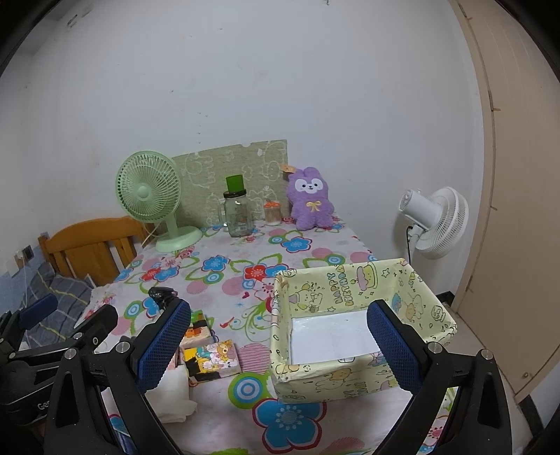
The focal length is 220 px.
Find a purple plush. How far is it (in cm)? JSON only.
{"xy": [310, 200], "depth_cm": 66.2}
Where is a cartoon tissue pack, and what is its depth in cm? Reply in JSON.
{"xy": [212, 360], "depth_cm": 25.4}
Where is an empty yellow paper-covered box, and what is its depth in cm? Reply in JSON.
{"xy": [349, 290], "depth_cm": 30.4}
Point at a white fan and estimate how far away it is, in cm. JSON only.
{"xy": [438, 220], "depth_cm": 62.9}
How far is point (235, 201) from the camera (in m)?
0.640
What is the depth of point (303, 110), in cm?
65.7
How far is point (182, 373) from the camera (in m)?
0.230
